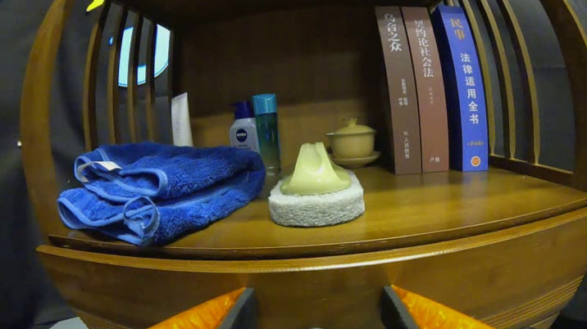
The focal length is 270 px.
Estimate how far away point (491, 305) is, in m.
0.135
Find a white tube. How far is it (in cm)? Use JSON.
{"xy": [178, 106], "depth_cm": 38.3}
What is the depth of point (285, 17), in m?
0.416
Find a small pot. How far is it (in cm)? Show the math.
Position in the image: (352, 139)
Endpoints: (330, 139), (374, 136)
Span in pixels = √((374 − 330)² + (139 − 136)²) = 44 px
Real span ≈ 6.5 cm
Depth = focal length × real span / span in pixels = 270 × 6.5 / 44 = 39.9 cm
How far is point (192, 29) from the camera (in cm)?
41.7
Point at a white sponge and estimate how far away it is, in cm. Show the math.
Position in the image: (338, 206)
Endpoints: (269, 210), (362, 192)
Span in pixels = √((362 − 269)² + (210 − 192)²) = 95 px
Real span ≈ 6.6 cm
Depth = focal length × real span / span in pixels = 270 × 6.6 / 95 = 18.8 cm
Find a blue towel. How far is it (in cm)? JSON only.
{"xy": [163, 188], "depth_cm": 17.0}
